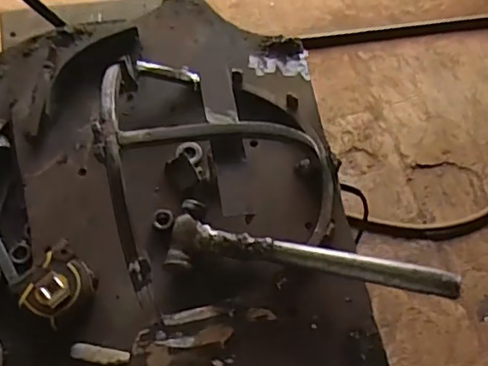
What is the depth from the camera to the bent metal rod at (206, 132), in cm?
46.6
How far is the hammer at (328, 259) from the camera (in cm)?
46.4
